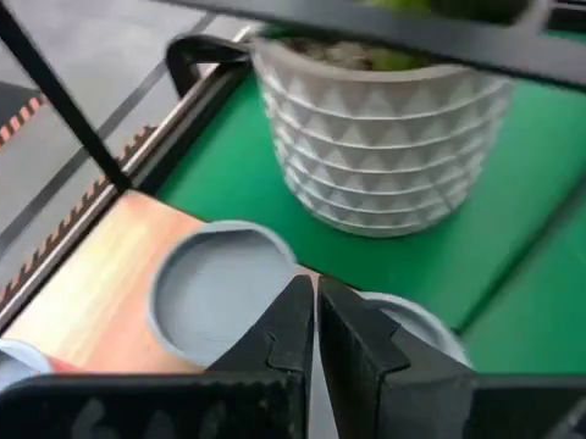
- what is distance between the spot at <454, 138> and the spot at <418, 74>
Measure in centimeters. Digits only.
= 4.2
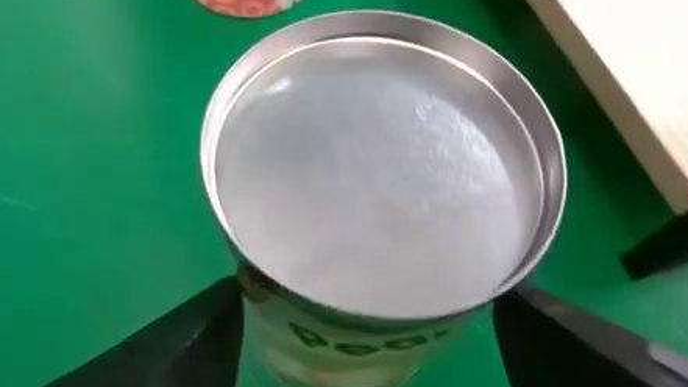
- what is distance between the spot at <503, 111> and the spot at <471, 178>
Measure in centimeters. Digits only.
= 1.6
